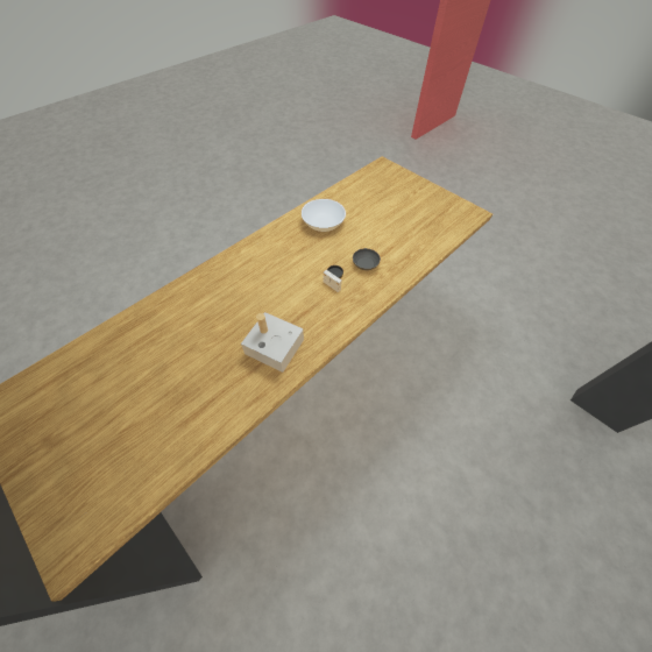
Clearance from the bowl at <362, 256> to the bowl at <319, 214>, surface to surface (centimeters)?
12 centimetres

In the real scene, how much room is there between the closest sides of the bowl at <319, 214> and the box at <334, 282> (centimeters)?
19 centimetres

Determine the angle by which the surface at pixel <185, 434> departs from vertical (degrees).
90 degrees

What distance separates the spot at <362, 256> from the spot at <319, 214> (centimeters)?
26 centimetres

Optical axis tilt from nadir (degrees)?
34 degrees

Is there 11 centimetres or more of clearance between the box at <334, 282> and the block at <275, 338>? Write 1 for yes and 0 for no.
1

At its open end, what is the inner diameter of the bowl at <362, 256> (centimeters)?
9 centimetres

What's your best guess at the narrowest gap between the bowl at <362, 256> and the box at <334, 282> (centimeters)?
9 centimetres

